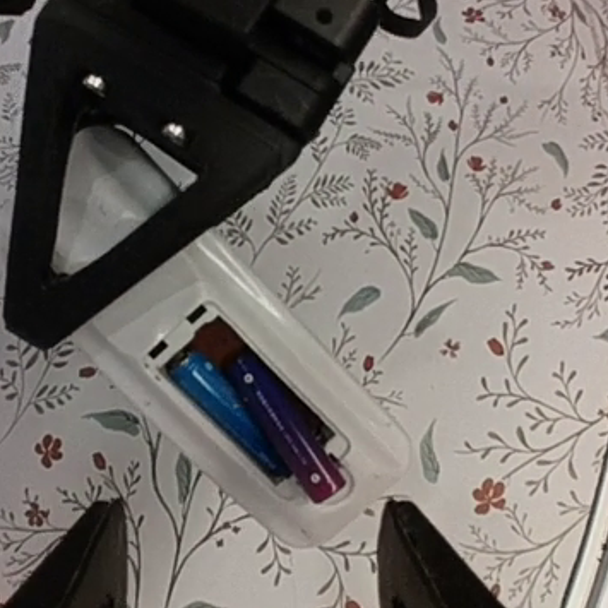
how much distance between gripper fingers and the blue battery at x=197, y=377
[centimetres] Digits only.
5.9

